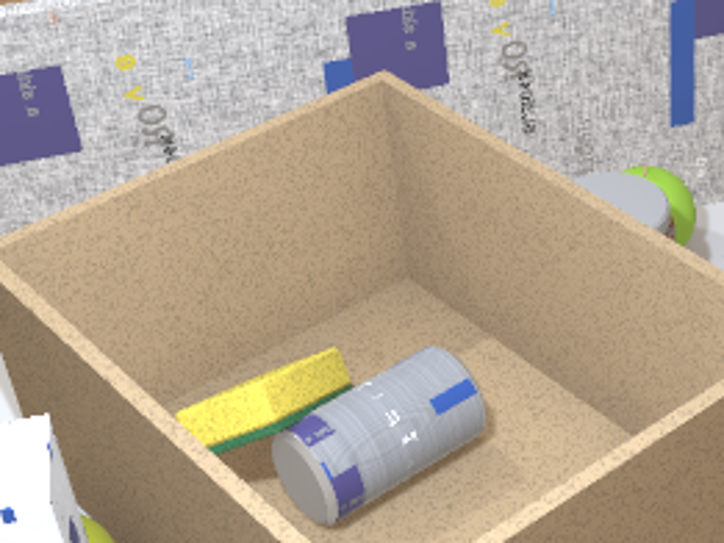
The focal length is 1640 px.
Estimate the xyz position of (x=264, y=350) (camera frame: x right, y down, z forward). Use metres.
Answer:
(-0.066, 0.055, 1.175)

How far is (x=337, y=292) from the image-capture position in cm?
119.2

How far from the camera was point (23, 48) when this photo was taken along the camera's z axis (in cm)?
128.6

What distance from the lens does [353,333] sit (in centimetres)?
118.1

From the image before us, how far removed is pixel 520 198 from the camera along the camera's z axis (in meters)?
1.05

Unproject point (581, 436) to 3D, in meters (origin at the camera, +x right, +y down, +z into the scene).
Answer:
(0.142, 0.108, 1.064)

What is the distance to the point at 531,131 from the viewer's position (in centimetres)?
140.9

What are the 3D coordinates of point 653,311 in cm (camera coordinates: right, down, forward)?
(17.3, 2.4, 97.4)

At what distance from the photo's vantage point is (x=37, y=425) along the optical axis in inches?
31.75

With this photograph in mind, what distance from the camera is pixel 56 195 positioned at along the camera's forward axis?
136.1 centimetres

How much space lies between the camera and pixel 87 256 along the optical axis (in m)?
1.05

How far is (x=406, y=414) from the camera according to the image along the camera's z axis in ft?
3.33
